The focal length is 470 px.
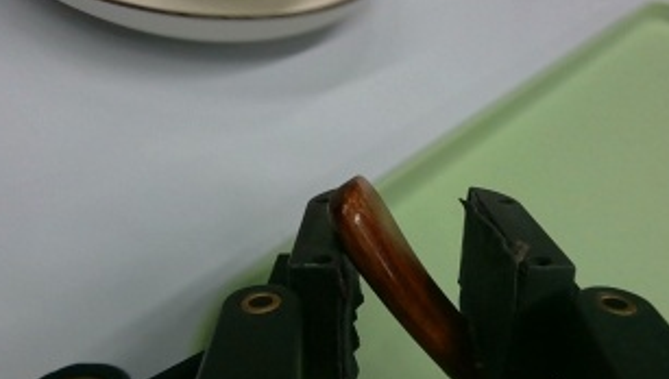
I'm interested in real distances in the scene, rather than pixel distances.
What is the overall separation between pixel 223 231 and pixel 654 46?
0.952 feet

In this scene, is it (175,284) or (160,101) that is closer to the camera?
(175,284)

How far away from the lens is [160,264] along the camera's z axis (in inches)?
5.81

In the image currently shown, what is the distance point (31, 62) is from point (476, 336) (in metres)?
0.186

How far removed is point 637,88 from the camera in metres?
0.256

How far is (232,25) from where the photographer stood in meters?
0.176

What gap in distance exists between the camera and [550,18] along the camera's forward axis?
28.5 cm

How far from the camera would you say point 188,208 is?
0.161 metres

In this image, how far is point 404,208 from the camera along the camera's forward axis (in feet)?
0.567

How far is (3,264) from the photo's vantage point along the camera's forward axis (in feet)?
0.457

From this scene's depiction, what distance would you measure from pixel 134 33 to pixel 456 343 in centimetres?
18.3

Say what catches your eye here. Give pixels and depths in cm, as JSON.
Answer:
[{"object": "wooden spoon", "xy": [399, 279], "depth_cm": 8.6}]

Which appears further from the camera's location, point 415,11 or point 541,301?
point 415,11

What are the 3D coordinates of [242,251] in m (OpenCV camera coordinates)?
(-0.029, 0.020, 0.155)

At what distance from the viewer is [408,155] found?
0.195m

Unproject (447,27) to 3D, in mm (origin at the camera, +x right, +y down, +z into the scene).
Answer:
(62, -87, 256)

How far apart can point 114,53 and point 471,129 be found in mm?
147

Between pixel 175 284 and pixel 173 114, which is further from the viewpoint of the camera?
pixel 173 114
